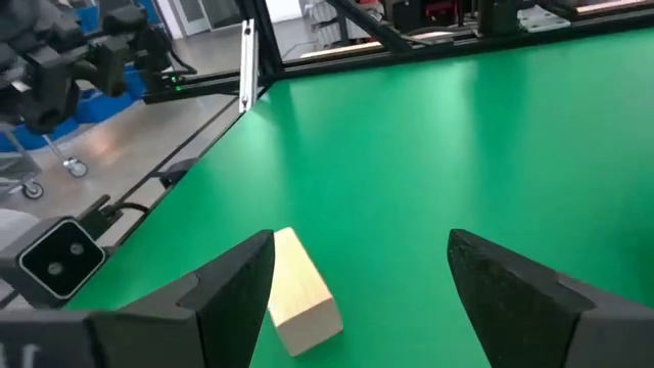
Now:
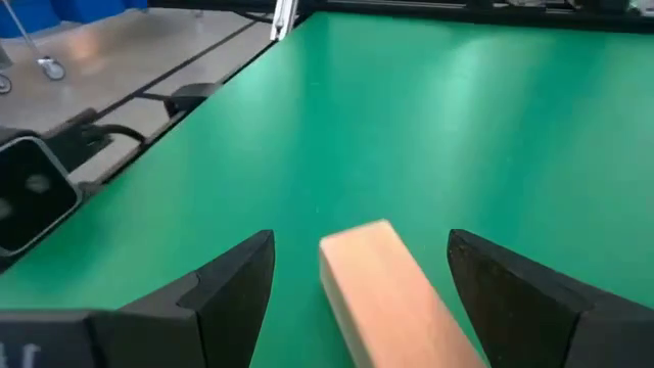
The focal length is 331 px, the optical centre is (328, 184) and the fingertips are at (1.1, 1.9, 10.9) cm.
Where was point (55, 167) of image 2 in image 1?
[88, 237]
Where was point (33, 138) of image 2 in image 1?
[71, 220]
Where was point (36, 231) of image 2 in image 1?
[77, 282]
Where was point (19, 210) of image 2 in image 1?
[67, 268]
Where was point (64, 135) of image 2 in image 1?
[90, 216]
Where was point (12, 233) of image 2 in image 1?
[63, 284]
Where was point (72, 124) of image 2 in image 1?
[94, 207]
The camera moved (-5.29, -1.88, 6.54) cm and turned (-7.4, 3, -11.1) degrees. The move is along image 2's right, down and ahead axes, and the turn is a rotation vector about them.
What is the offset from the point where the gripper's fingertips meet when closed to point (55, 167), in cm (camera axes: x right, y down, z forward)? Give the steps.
Match in image 1: (88, 237)
Lens distortion: small
Corrected for the turn = (88, 237) rotated by (7.4, -3, 11.1) degrees = (60, 145)
Shift in y = 145 - 167 = -22 px
Pixels from centre = 145 - 184 = -39 px
Depth = (focal length * move down - pixels from centre * move ahead) / shift = (331 * (-1.88) - (-39) * 6.54) / (-22) = (-622.28 - (-255.06)) / (-22) = -367.22 / (-22) = 16.7 cm
Right of the camera: about -14.0 cm
Down from the camera: about -0.9 cm
From the fingertips = (right, down, depth) - fingertips = (-14.0, -0.9, 16.7) - (1.1, 1.9, 10.9) = (-15.1, -2.8, 5.8) cm
Between the fingers? no
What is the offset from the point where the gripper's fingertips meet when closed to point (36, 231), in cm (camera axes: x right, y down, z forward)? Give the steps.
Match in image 1: (77, 282)
Lens distortion: small
Corrected for the turn = (77, 282) rotated by (7.4, -3, 11.1) degrees = (44, 188)
Shift in y = 188 - 231 = -43 px
Pixels from centre = 188 - 184 = 4 px
Depth = (focal length * move down - pixels from centre * move ahead) / shift = (331 * (-1.88) - 4 * 6.54) / (-43) = (-622.28 - 26.16) / (-43) = -648.44 / (-43) = 15.1 cm
Right of the camera: about -13.5 cm
Down from the camera: about 2.2 cm
From the fingertips = (right, down, depth) - fingertips = (-13.5, 2.2, 15.1) - (1.1, 1.9, 10.9) = (-14.6, 0.3, 4.2) cm
Between the fingers? no
